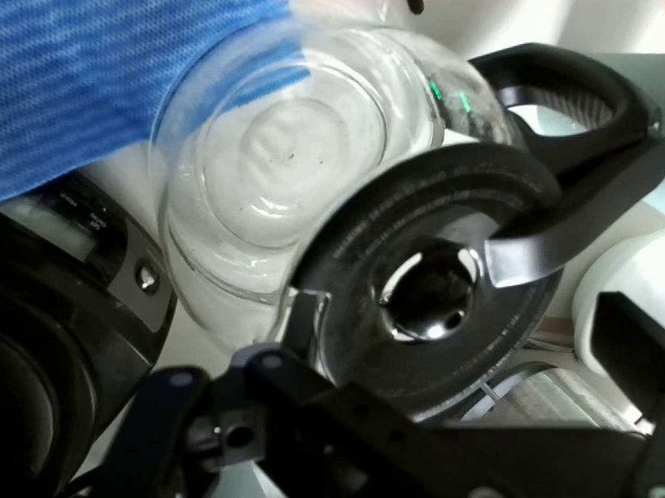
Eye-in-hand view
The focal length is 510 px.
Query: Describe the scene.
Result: A clear glass carafe with a black handle and a round black top lies in the middle, with black gripper parts in front of it. A blue cloth is at the upper left, and a black appliance with a small display and a button sits at the left. Some white and metallic items are partly visible at the right.
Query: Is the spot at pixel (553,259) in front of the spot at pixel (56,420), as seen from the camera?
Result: yes
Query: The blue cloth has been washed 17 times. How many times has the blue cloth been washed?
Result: 17 times.
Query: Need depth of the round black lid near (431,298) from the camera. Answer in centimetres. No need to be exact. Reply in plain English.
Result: By my estimate, the round black lid near (431,298) is 15 cm from the camera.
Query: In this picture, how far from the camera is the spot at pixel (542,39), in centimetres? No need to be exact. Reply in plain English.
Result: The camera's distance to the spot at pixel (542,39) comes out to 29 cm.
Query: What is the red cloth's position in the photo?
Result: The cloth is blue, and it's at the upper left.
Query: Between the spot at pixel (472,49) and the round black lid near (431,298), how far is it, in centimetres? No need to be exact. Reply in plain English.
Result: From the round black lid near (431,298) to the spot at pixel (472,49) it is 18 cm.
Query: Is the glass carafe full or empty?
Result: The glass carafe looks empty.
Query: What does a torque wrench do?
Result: It tightens a bolt or nut to a set amount of torque.
